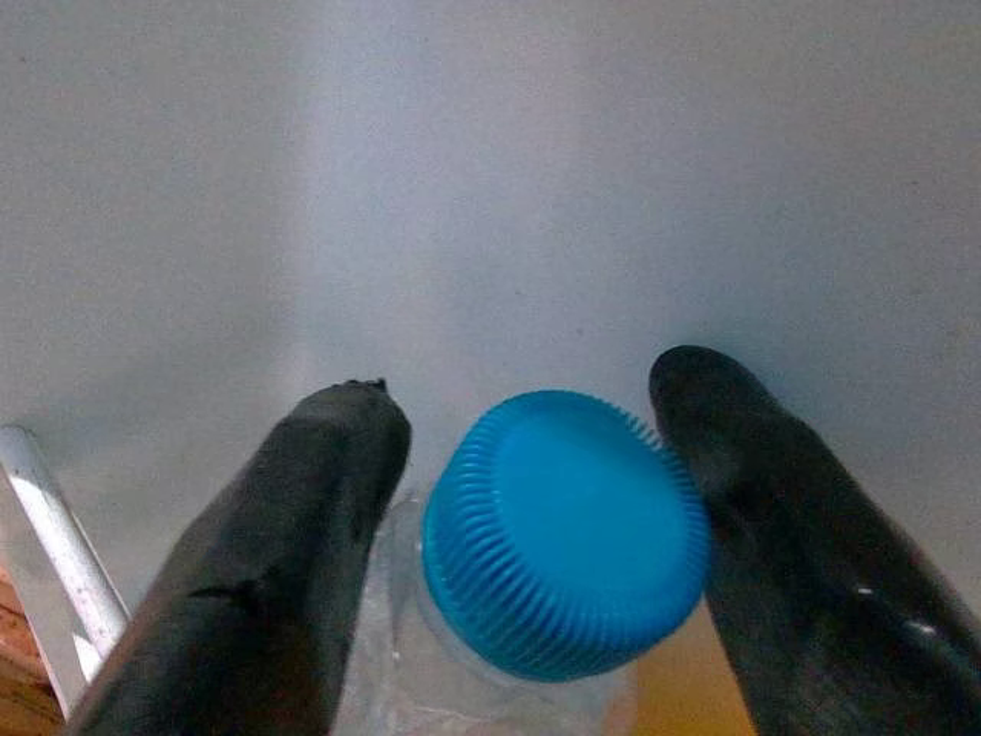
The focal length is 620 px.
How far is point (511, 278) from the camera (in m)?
0.118
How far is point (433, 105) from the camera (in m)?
0.111
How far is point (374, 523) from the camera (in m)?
0.078
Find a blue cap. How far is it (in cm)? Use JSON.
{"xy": [564, 529], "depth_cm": 7.2}
